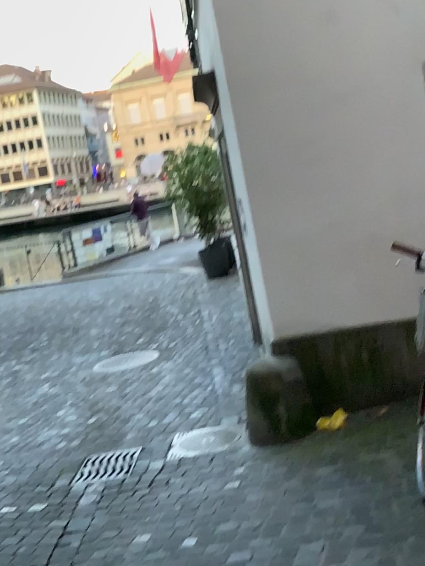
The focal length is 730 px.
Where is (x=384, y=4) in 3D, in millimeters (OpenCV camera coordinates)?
(1059, -1712, 4383)

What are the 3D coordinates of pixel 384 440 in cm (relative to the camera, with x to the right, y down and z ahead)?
(97, 88, 417)

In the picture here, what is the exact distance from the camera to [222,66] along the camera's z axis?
4.51 meters

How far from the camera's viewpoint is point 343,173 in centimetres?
460

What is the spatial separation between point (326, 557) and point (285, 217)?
7.42 ft

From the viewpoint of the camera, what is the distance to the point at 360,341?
4842 millimetres

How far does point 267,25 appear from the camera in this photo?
445 cm

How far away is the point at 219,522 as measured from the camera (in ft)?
11.7

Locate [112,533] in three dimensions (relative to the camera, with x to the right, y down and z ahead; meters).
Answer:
(-0.49, 1.23, 3.74)

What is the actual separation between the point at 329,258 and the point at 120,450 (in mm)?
1927

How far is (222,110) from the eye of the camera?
15.1 feet

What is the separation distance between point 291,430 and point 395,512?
1349mm

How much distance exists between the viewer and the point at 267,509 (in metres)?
3.59

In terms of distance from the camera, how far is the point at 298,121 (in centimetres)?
455

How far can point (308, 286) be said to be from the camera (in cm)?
475
